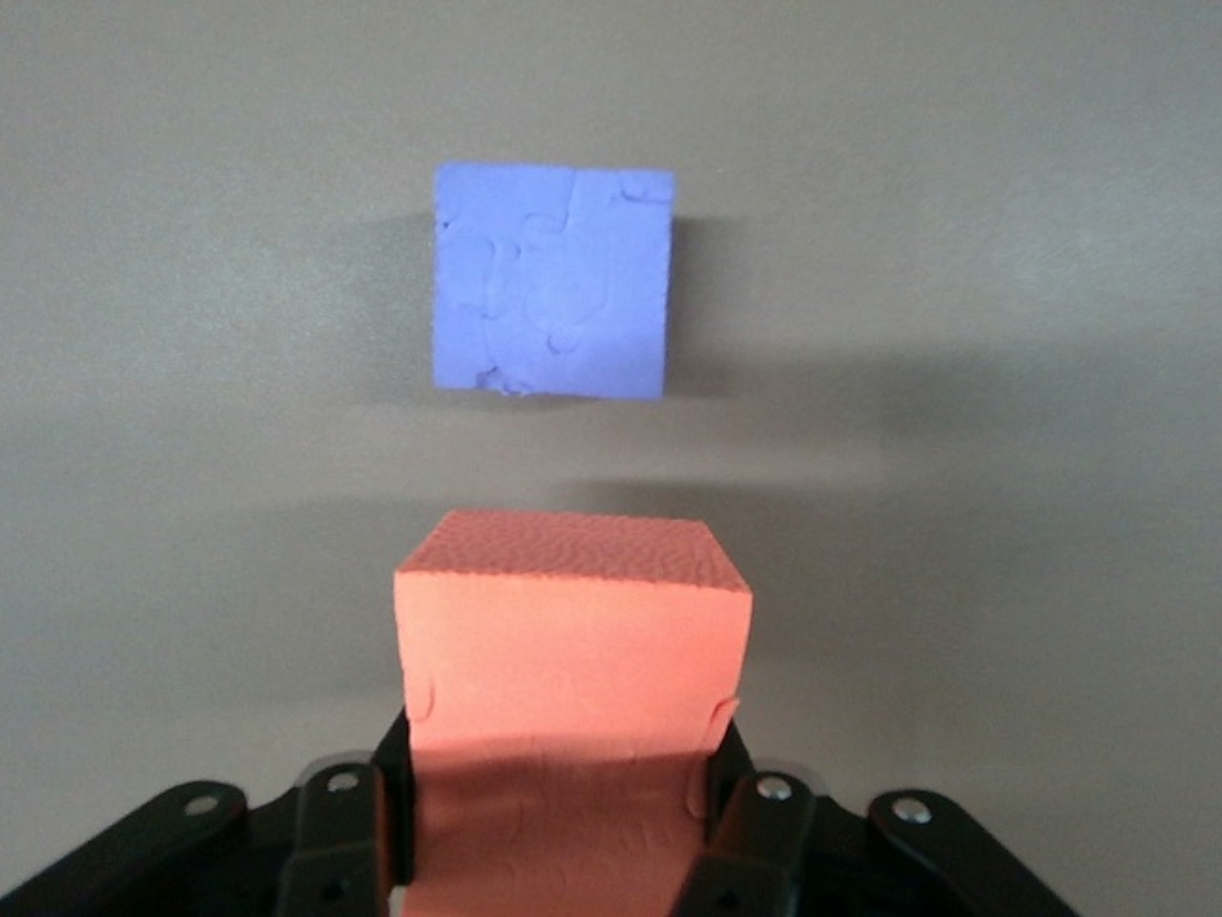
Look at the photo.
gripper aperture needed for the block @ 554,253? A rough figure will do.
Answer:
Looks like 6cm.
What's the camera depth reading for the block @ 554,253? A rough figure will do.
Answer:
Close to 19cm.
